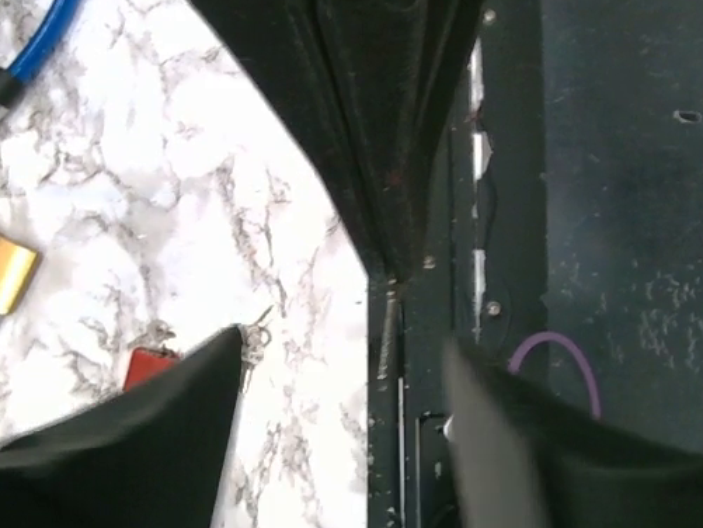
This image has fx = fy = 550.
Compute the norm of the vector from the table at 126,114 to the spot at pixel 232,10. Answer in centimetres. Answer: About 37.1cm.
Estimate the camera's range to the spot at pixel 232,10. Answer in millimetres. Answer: About 91mm.
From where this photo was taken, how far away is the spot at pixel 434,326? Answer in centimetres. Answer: About 44.8cm.
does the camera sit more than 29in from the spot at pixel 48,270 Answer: No.
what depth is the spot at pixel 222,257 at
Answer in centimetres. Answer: About 42.9cm.
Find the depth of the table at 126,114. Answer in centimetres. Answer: About 42.2cm.
